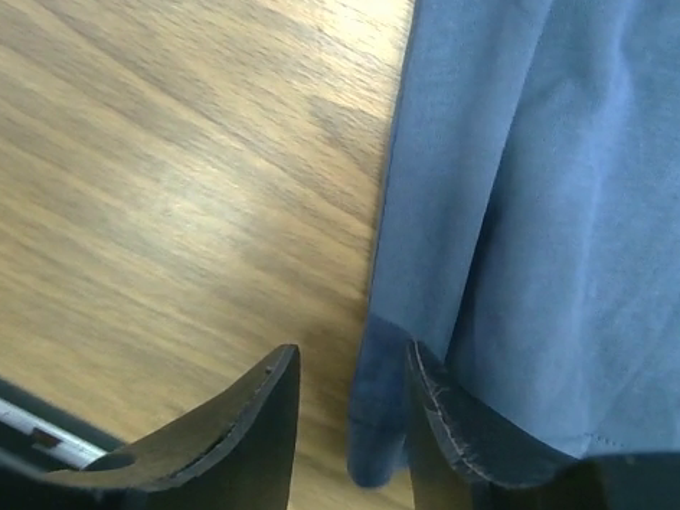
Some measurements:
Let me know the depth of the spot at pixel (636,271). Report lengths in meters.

0.149 m

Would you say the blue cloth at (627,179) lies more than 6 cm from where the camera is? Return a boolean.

True

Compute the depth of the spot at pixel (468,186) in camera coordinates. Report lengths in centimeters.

14.6 cm

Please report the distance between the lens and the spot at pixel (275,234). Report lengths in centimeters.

15.4 cm

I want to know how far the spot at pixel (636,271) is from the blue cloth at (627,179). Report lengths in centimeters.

2.5 cm

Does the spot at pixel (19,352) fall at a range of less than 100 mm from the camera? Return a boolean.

False

